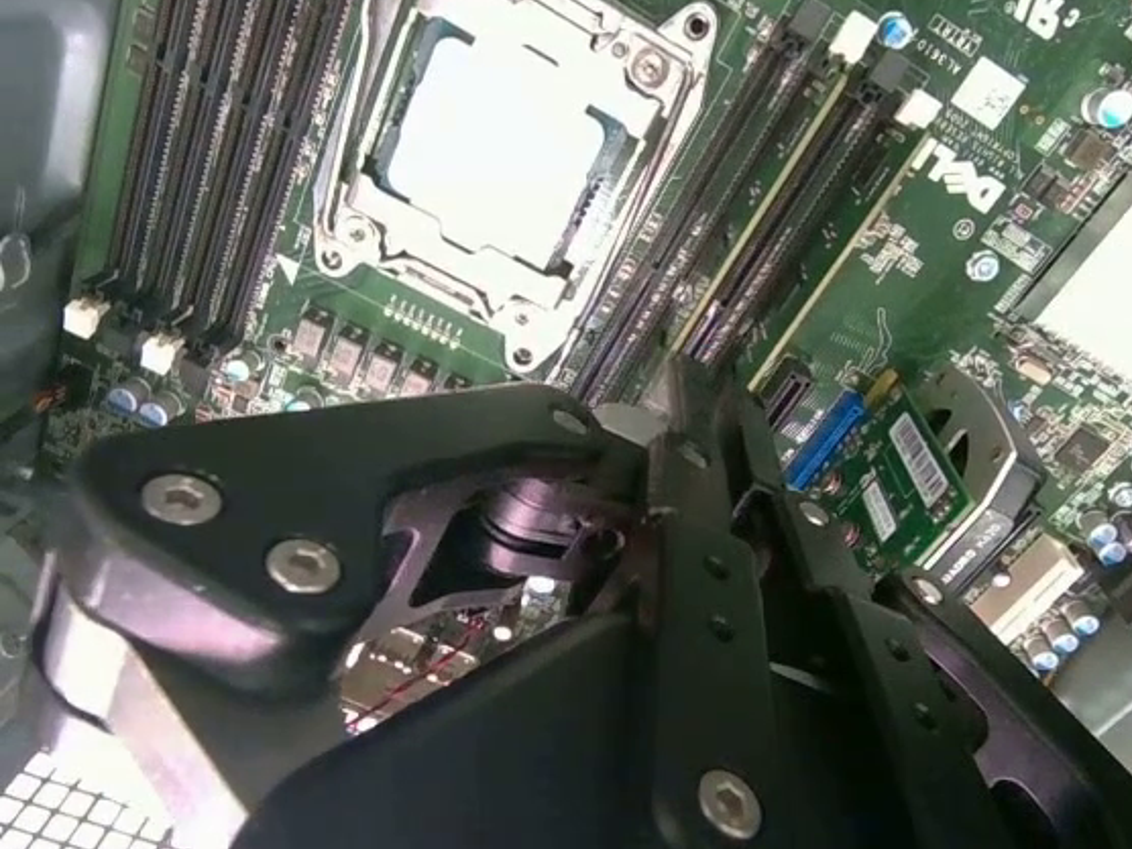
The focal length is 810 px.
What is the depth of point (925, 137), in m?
0.165
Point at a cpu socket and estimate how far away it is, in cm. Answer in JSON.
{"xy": [518, 121], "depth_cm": 18.8}
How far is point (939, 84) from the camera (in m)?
0.187
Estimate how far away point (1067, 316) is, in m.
0.205
